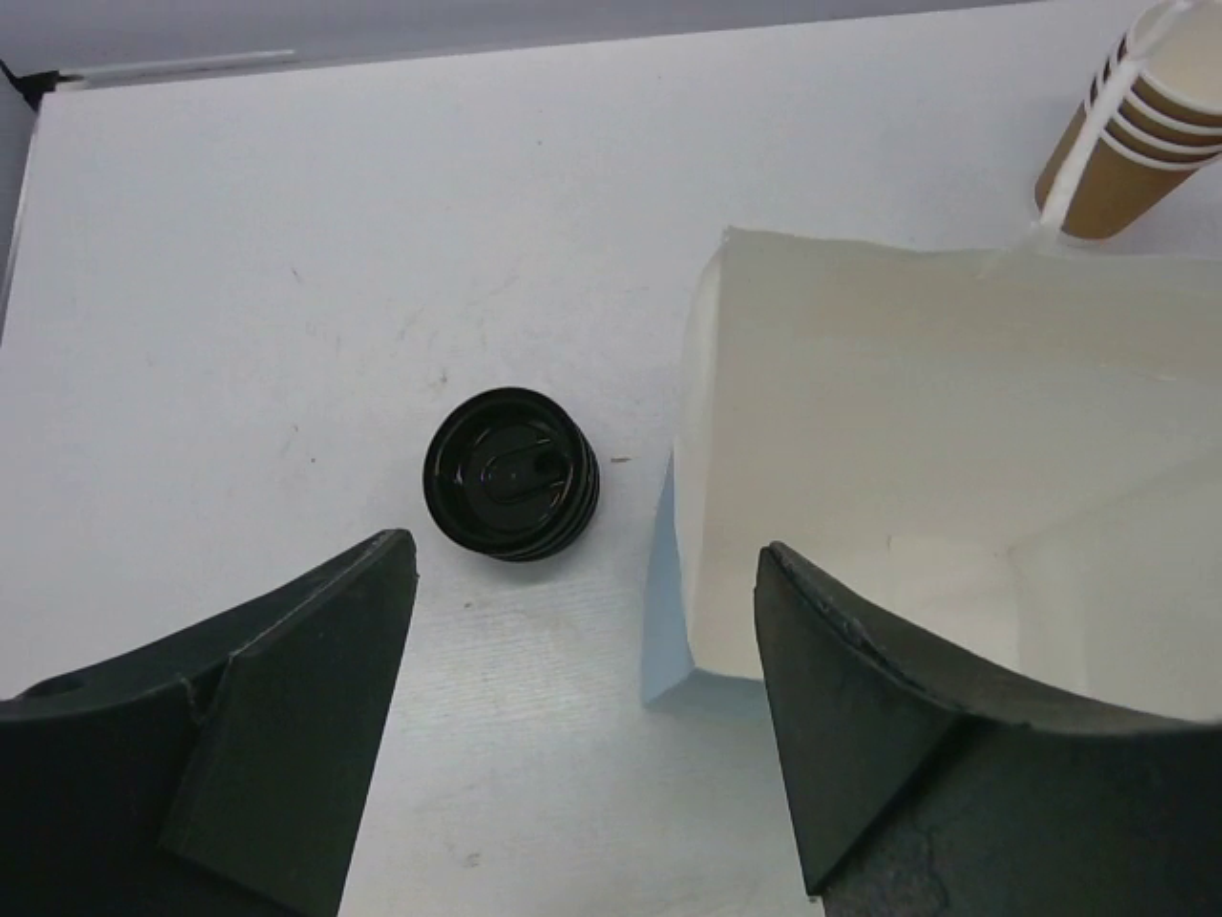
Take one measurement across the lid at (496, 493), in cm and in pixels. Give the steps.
True span ≈ 8.8 cm
Edges: (451, 539), (569, 420)
Span in the image = √((569 - 451)² + (539 - 420)²) = 168 px
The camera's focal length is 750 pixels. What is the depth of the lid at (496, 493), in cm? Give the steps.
Depth = focal length · true span / span in the image = 750 · 8.8 / 168 = 39.3 cm
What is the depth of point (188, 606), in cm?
42.7
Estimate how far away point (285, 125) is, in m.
0.558
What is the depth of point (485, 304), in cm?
50.0
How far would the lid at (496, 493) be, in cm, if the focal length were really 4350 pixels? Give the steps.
Depth = focal length · true span / span in the image = 4350 · 8.8 / 168 = 227.9 cm
